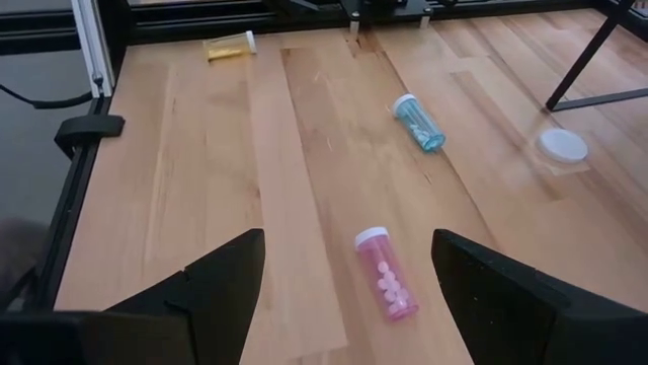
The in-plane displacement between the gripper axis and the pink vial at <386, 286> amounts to four centimetres to the right and ten centimetres down.
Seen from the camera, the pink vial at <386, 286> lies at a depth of twenty-four centimetres.
